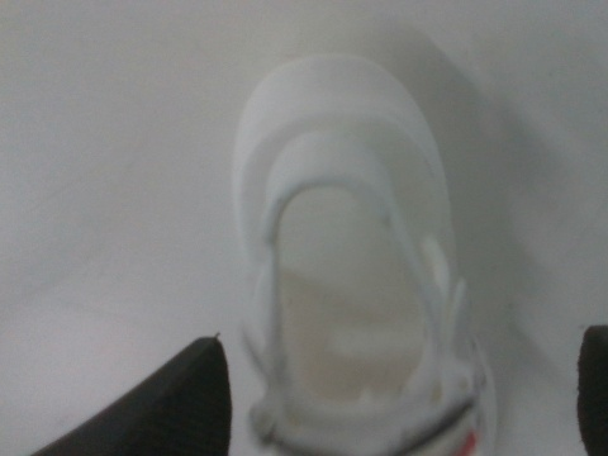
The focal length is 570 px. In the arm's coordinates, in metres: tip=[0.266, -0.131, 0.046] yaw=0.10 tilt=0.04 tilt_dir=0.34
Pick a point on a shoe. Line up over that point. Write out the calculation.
Shoe: at (347, 241)
Spot straight below the gripper: (399, 294)
Offset right in the image ≈ -0.013 m
Offset up in the image ≈ 0.015 m
Image right, in the arm's axes = (cos(yaw), sin(yaw)) = (cos(0.10), sin(0.10)) = (0.995, 0.100)
Image up, in the arm's axes = (-sin(yaw), cos(yaw)) = (-0.100, 0.995)
Move = offset right * image right + offset up * image up = -0.013 * (0.995, 0.100) + 0.015 * (-0.100, 0.995) = (-0.014, 0.014) m
New position = tip + move = (0.266, -0.131) + (-0.014, 0.014) = (0.252, -0.117) m
Length of the move = sqrt((-0.014)^2 + 0.014^2) = 0.01980 m
Lined up before moving (within 0.02 m)? 0.01980 < 0.02, so yes
